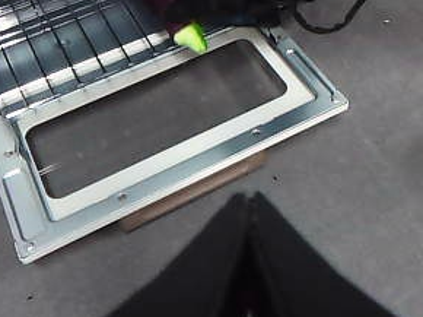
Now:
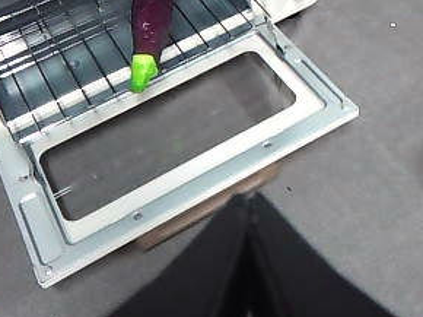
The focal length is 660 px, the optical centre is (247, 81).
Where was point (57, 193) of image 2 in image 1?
[42, 170]
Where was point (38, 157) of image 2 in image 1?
[24, 133]
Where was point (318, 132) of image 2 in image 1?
[307, 123]
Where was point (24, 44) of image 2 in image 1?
[15, 19]
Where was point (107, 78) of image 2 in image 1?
[98, 57]
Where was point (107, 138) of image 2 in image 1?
[94, 118]
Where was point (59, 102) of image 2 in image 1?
[48, 80]
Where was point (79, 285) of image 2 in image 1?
[60, 262]
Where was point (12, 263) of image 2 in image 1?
out of view
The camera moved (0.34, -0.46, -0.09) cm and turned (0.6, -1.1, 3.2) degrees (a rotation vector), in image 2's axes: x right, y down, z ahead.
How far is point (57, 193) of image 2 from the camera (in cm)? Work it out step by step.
Same point in image 1: (42, 170)
Lens distortion: small
With the camera's turn undone = (42, 170) rotated by (-0.6, 1.1, -3.2) degrees = (61, 187)
Shift in y = 187 - 193 = -6 px, too small to triangulate
Depth ≈ 60.1 cm
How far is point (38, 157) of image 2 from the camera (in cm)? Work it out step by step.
Same point in image 1: (24, 133)
Lens distortion: small
With the camera's turn undone = (24, 133) rotated by (-0.6, 1.1, -3.2) degrees = (41, 152)
Shift in y = 152 - 157 = -5 px, too small to triangulate
Depth ≈ 58.4 cm
